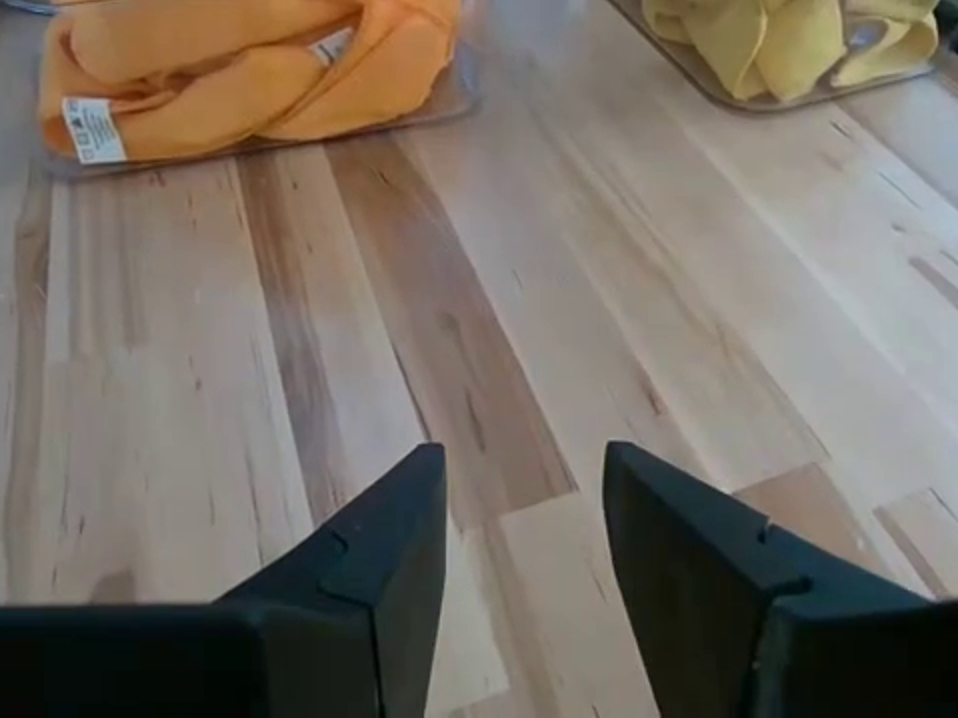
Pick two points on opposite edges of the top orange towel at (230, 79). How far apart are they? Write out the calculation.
Actual size ≈ 18.2 cm
Edge pixels: (43, 79), (433, 79)
Size in the image = 433 − 43 = 390 px
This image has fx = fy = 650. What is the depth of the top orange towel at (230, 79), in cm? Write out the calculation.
Distance = focal length × actual size ÷ size in the image = 650 × 18.2 ÷ 390 = 30.3 cm
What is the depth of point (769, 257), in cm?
28.4
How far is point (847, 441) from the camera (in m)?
0.23
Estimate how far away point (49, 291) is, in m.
0.28
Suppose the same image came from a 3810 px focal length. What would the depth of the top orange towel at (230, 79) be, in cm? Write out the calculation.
Distance = focal length × actual size ÷ size in the image = 3810 × 18.2 ÷ 390 = 177.8 cm
